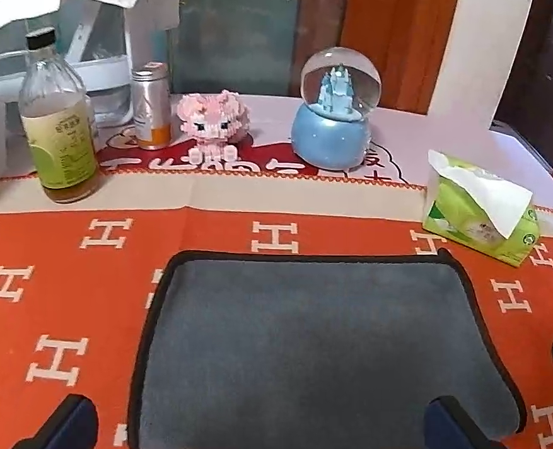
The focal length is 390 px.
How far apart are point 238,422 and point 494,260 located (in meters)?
0.347

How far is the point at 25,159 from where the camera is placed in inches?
18.76

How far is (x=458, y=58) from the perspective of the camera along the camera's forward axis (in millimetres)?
637

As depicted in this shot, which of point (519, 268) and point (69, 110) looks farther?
point (519, 268)

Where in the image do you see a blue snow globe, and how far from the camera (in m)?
[337, 113], 0.465 m

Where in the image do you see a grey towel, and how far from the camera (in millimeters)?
[314, 354], 284 millimeters

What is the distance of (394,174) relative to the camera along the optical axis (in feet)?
1.693

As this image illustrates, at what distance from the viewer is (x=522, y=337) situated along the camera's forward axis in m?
0.327

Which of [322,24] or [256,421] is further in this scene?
[322,24]

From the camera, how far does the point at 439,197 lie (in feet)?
1.293

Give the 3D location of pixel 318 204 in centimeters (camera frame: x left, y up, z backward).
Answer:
(-4.8, 2.3, -44.3)

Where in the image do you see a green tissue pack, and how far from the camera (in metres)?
(478, 221), 0.383 metres

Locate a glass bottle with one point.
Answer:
(57, 120)

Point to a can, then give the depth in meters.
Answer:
(151, 104), 0.466 meters

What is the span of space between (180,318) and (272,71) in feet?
1.878

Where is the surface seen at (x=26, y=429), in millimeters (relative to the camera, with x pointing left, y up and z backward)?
(187, -146, -215)

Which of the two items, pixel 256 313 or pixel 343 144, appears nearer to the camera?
pixel 256 313

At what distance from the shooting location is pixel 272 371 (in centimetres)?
26.9

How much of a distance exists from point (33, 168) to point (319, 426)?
486mm

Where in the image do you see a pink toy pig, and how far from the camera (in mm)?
(210,123), 460 mm

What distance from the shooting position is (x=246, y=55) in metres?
0.696

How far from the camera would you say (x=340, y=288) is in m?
0.337

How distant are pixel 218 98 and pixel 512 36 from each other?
1.942ft
